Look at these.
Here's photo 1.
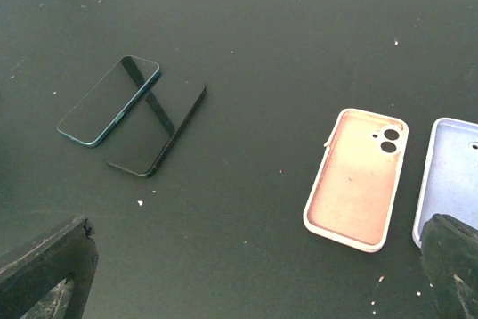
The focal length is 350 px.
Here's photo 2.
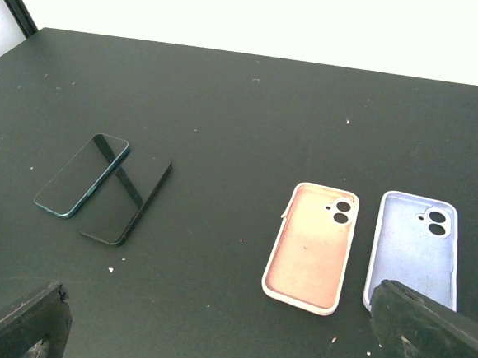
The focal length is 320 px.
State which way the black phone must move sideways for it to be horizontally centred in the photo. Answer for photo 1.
right
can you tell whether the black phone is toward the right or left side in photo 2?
left
